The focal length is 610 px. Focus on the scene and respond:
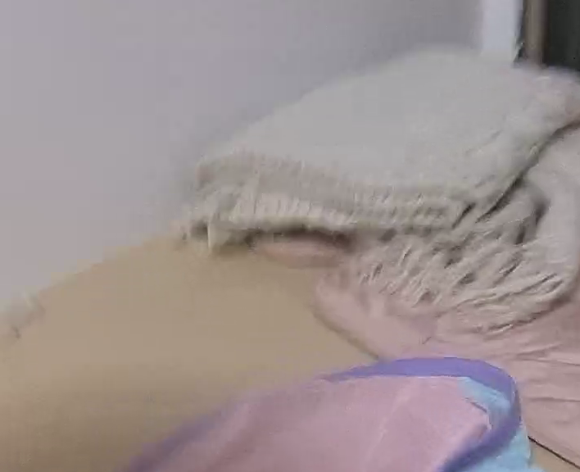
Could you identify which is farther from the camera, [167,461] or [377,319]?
[377,319]

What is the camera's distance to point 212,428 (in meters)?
0.29

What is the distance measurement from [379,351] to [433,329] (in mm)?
35

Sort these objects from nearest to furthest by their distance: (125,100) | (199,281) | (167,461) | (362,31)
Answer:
(167,461) < (199,281) < (125,100) < (362,31)

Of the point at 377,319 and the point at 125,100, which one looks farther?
the point at 125,100

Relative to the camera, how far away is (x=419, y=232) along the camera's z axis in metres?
0.39

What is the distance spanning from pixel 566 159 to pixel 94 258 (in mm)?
402

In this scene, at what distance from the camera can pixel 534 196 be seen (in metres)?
0.38

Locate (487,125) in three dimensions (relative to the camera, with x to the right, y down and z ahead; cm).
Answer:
(13.6, -8.3, 41.9)

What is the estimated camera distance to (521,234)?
1.200ft

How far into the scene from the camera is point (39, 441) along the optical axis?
0.998ft

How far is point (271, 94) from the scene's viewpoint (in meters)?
0.64

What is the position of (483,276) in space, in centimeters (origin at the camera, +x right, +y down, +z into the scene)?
(11.6, 2.3, 35.4)

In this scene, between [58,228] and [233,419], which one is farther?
[58,228]

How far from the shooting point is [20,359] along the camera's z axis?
0.39 meters

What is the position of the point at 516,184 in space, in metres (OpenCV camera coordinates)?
(0.150, -0.039, 0.394)

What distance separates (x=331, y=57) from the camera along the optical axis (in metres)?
0.68

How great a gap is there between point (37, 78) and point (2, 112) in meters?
0.04

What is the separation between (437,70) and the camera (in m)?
0.54

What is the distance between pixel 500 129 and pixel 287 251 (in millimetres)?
182

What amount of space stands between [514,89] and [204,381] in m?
0.33

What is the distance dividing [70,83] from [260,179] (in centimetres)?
18.9

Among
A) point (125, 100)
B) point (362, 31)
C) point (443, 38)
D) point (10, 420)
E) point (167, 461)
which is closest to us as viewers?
point (167, 461)
